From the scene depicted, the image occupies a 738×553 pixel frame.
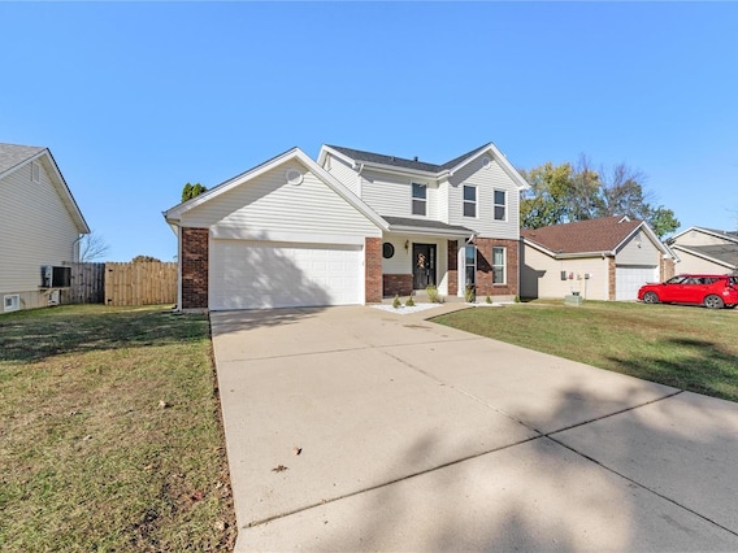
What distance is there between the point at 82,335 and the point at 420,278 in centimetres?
1163

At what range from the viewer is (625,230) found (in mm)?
19226

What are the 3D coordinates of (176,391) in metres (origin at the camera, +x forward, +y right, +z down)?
(4.11, -2.16, 1.29)

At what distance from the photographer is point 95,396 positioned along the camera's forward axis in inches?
155

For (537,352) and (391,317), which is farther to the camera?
(391,317)

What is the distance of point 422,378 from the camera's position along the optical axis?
4596 millimetres

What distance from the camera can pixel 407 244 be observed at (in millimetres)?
15262

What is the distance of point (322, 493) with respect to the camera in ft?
7.38

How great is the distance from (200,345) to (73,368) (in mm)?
1702

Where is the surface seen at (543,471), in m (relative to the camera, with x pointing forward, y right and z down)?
(2.44, 1.23, 1.37)

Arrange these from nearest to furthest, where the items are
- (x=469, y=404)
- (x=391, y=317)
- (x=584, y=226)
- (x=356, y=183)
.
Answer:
(x=469, y=404) → (x=391, y=317) → (x=356, y=183) → (x=584, y=226)

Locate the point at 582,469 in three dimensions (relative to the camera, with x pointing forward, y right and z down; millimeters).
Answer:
(2472, 1534, 1379)

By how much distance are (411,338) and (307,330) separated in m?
2.32

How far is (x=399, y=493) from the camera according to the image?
223 cm

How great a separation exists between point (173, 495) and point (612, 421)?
3689 mm

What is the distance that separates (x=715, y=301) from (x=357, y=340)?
1740cm

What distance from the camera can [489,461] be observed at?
2.59 metres

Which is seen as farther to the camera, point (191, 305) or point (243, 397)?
point (191, 305)

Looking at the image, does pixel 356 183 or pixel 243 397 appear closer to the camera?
pixel 243 397

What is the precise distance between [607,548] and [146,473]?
2818mm

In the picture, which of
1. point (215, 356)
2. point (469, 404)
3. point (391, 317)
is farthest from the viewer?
point (391, 317)

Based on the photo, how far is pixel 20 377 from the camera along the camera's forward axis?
4562mm

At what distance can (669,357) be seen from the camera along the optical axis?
5.90 meters
